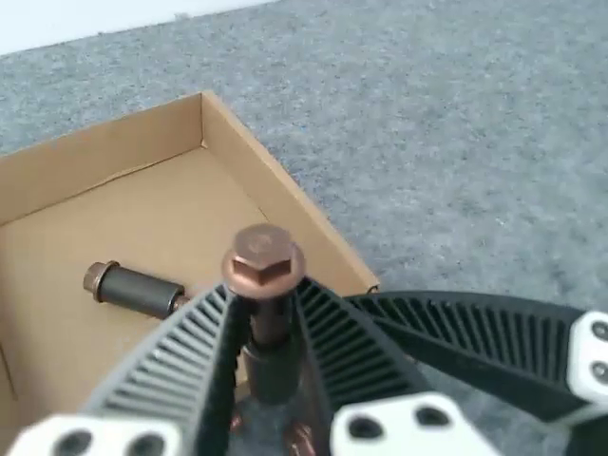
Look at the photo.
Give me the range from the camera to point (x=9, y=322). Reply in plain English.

The z-distance from the camera to point (x=9, y=322) is 19.9 cm.

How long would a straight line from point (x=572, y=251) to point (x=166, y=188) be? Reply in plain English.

In the real scene, point (x=572, y=251) and point (x=166, y=188) are separated by 24.3 cm, point to point.

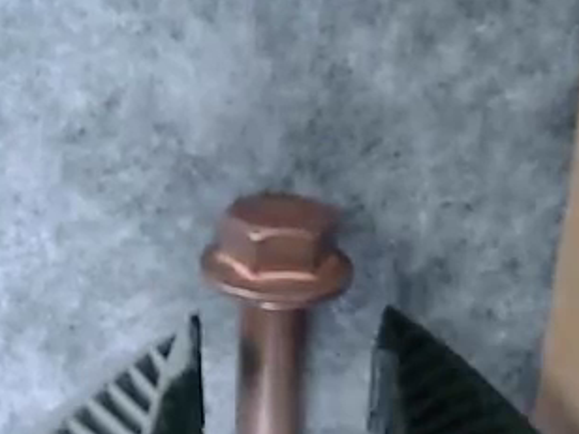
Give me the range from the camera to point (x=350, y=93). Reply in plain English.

The z-distance from the camera to point (x=350, y=93) is 11.6 cm.

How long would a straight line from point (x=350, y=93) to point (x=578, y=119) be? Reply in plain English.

In the real scene, point (x=350, y=93) and point (x=578, y=119) are separated by 3.2 cm, point to point.

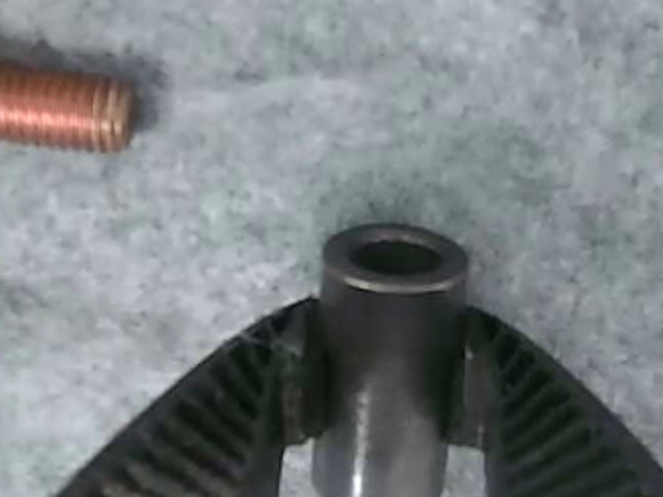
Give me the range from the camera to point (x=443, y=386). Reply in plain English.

The z-distance from the camera to point (x=443, y=386) is 11.5 cm.

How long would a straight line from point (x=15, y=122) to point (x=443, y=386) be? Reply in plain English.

In the real scene, point (x=15, y=122) and point (x=443, y=386) are separated by 6.1 cm, point to point.

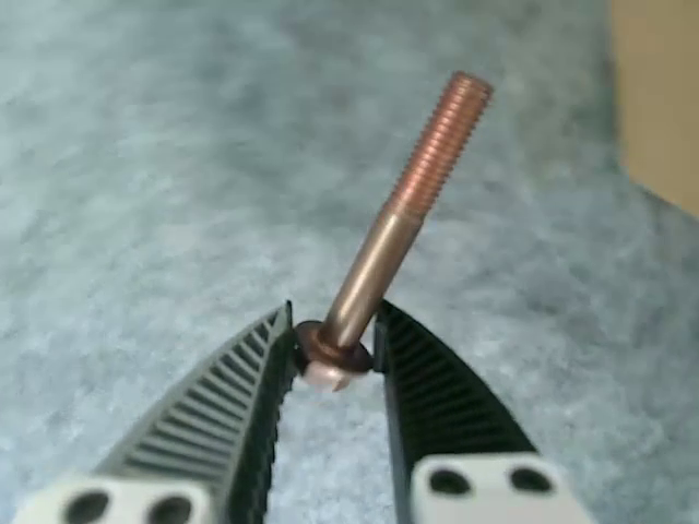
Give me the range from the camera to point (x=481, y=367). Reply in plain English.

The z-distance from the camera to point (x=481, y=367) is 16.4 cm.

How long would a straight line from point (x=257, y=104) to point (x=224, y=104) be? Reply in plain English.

In the real scene, point (x=257, y=104) and point (x=224, y=104) are separated by 0.8 cm, point to point.

